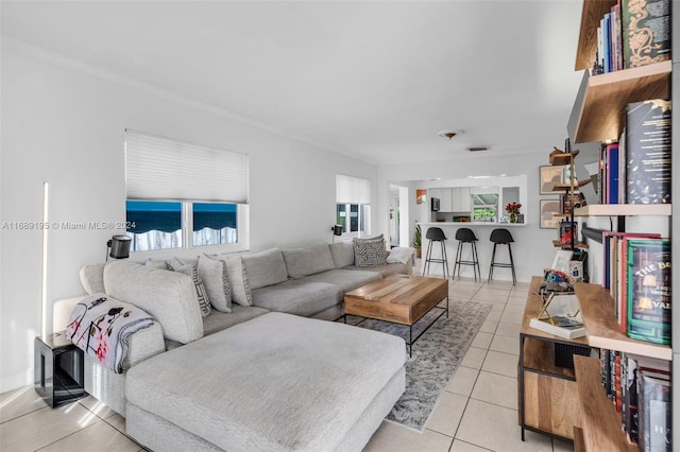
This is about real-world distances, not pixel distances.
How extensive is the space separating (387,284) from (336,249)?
1554 millimetres

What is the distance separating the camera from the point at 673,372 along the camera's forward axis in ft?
2.49

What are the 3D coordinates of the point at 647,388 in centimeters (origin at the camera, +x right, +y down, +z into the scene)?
(74, 39, 80)

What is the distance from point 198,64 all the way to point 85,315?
80.4 inches

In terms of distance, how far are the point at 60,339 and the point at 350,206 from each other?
5.02 m

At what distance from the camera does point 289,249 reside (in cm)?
443

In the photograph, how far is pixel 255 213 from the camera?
4.27m

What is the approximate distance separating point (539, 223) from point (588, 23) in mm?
5620

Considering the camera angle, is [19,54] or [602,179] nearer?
[602,179]

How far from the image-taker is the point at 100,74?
2797mm

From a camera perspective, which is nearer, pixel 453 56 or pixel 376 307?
pixel 453 56

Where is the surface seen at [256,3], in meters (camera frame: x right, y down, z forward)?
(-0.48, -1.28, 1.91)

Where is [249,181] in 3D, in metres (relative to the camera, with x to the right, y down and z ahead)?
(-1.15, -0.56, 4.21)

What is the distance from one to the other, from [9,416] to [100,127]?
2.18 m

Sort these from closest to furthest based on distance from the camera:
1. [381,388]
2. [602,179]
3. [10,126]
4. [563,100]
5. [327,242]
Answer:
[602,179] → [381,388] → [10,126] → [563,100] → [327,242]

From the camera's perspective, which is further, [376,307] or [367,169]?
[367,169]

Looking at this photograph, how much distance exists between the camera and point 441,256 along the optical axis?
276 inches

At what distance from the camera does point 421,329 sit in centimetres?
364

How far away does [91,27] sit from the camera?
217 cm

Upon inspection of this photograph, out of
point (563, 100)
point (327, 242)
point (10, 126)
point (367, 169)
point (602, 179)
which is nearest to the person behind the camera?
point (602, 179)

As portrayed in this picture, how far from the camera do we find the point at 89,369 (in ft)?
7.32

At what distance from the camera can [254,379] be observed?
1586 millimetres

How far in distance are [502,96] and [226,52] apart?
8.70ft
